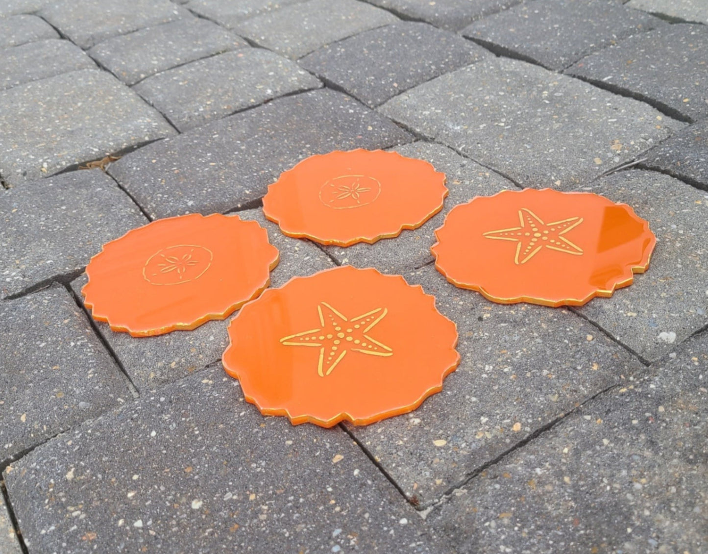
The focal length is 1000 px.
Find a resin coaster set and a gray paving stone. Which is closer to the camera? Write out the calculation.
Resin coaster set: at (354, 307), depth ≈ 46.6 cm
Gray paving stone: at (248, 151), depth ≈ 60.0 cm
Comparison: 46.6 < 60.0
Answer: resin coaster set
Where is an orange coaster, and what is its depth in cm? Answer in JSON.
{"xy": [342, 348], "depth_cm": 44.3}
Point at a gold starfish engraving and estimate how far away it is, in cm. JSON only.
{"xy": [340, 337], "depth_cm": 45.0}
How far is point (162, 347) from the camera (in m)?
0.463
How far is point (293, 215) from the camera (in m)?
0.536
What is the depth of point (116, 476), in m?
0.409
